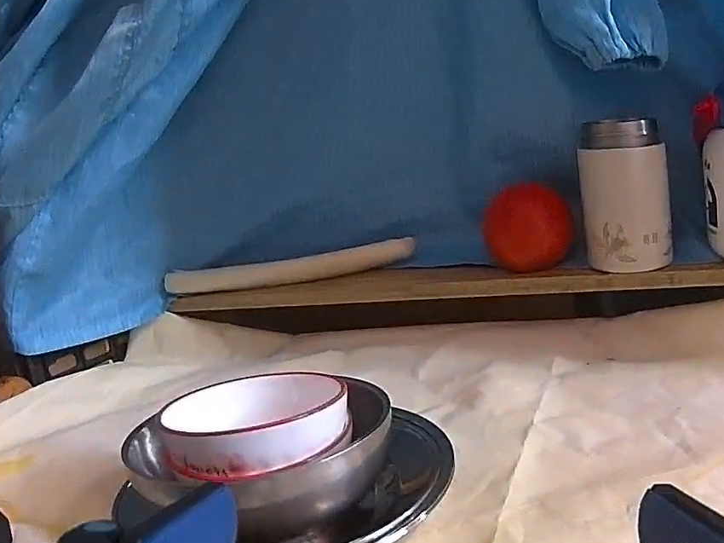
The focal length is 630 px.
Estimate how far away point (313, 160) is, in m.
0.56
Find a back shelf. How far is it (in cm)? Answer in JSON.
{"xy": [514, 285], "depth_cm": 47.4}
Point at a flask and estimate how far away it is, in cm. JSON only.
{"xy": [624, 195], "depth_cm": 42.5}
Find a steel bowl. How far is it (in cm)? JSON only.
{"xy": [292, 486], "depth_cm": 23.1}
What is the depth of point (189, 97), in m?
0.52
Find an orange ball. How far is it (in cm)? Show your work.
Location: (526, 225)
Edges: (482, 236), (572, 218)
Span in the image = sqrt((572 - 482)^2 + (236 - 218)^2) = 92 px
Real span ≈ 7.1 cm
Distance from the camera = focal length * real span / span in the image = 630 * 7.1 / 92 = 48.6 cm
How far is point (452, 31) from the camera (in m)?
0.49
